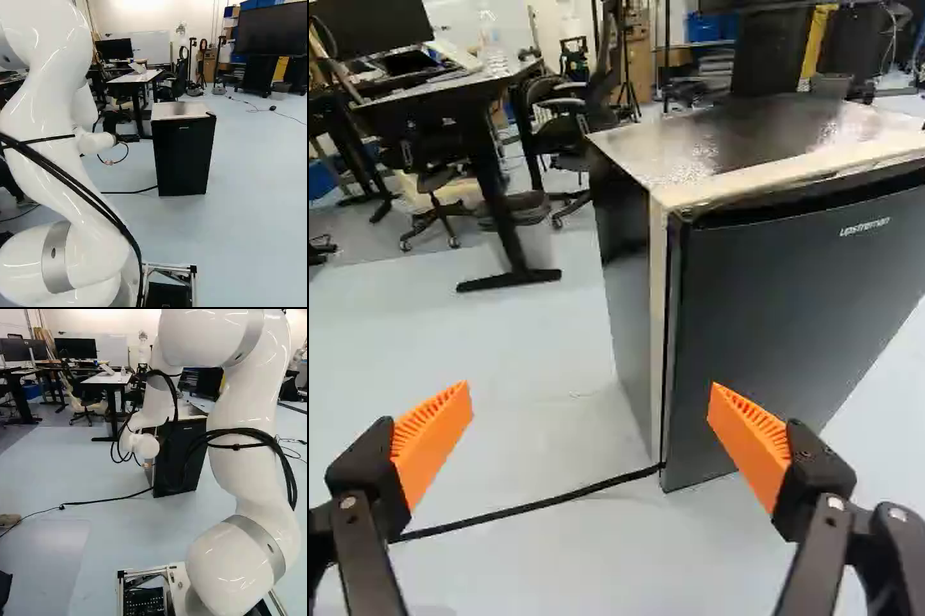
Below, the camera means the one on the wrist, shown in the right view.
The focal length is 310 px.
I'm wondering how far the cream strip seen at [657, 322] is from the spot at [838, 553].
385 millimetres

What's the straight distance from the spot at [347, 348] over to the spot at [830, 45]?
5298 millimetres

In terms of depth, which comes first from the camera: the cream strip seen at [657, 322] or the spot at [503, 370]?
the cream strip seen at [657, 322]

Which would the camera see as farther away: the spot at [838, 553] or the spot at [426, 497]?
the spot at [426, 497]

